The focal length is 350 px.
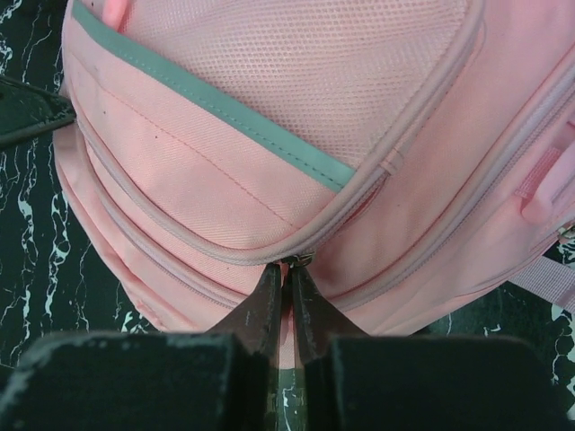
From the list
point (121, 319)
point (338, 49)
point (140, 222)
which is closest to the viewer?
point (338, 49)

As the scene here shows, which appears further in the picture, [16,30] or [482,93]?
[16,30]

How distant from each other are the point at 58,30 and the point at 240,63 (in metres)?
0.404

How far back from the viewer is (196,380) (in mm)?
37

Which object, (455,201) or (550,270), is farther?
(550,270)

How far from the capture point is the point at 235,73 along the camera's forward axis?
14.0 cm

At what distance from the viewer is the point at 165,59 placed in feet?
0.497

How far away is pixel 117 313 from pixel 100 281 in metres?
0.039

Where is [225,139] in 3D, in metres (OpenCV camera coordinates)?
(-0.028, -0.034, 0.148)

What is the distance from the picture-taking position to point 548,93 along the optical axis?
143mm

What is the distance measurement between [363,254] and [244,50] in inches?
3.96

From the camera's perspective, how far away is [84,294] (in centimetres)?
36.0

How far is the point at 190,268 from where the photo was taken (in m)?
0.181

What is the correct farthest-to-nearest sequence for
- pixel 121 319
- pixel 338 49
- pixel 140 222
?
pixel 121 319 > pixel 140 222 > pixel 338 49

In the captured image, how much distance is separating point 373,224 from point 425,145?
40 mm

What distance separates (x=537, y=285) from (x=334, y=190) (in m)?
0.187

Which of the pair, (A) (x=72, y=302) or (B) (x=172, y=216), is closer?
(B) (x=172, y=216)

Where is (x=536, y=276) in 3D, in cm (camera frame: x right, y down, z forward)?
(16.5, 3.8, 23.3)

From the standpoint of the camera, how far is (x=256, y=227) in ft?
0.495

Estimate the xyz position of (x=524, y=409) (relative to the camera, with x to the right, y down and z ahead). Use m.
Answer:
(0.023, 0.019, 0.035)

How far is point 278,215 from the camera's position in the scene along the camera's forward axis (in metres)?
0.146

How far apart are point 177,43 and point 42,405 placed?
0.154 m

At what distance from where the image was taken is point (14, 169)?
0.412 m
